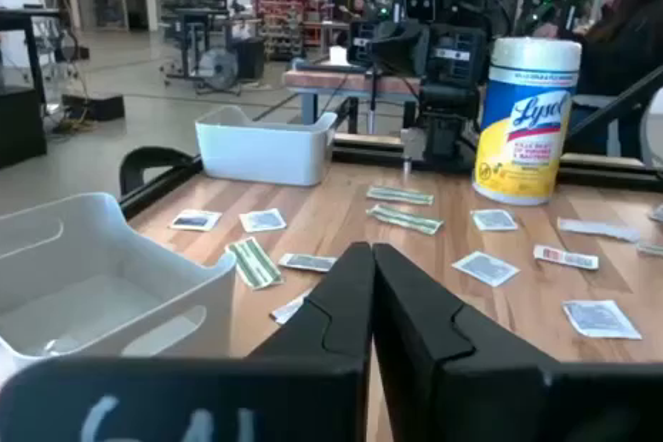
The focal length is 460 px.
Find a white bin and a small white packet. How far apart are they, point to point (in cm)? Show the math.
White bin: pixel (251, 150), depth ≈ 66.3 cm
Small white packet: pixel (599, 321), depth ≈ 39.3 cm
Offset in the image plane ≈ 38.6 cm
Depth offset = 66.3 - 39.3 = 27.0 cm
Straight-line distance = √(offset in the image plane² + depth offset²) = √(38.6² + 27.0²) = 47.1 cm
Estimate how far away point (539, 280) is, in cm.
45.2
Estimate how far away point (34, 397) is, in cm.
3.3
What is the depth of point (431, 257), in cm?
48.7
